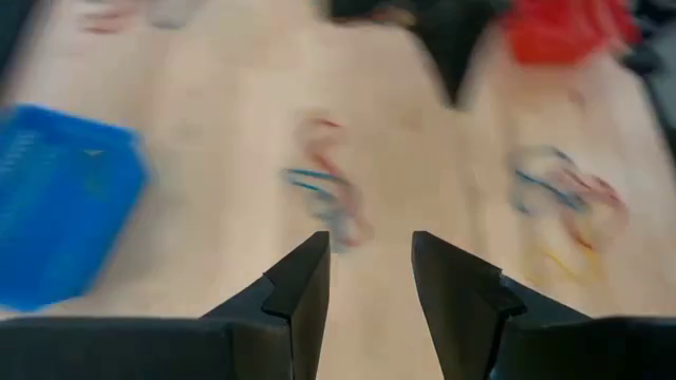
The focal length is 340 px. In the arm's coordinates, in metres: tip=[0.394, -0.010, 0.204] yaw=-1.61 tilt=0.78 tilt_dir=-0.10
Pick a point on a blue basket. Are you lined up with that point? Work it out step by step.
Blue basket: at (74, 174)
Spot straight below the gripper: (339, 314)
Gap right in the image ≈ -0.256 m
Gap up in the image ≈ 0.125 m
Image right, in the arm's axes = (cos(yaw), sin(yaw)) = (cos(-1.61), sin(-1.61)) = (-0.039, -0.999)
Image up, in the arm's axes = (-sin(yaw), cos(yaw)) = (0.999, -0.039)
Move = gap right × image right + gap up × image up = -0.256 × (-0.039, -0.999) + 0.125 × (0.999, -0.039) = (0.135, 0.251) m
Goal = tip + move = (0.394, -0.010) + (0.135, 0.251) = (0.529, 0.241) m
Distance to move = √(0.135² + 0.251²) = 0.285 m
Lined up (within 0.02 m)? 0.285 ≥ 0.02, so no
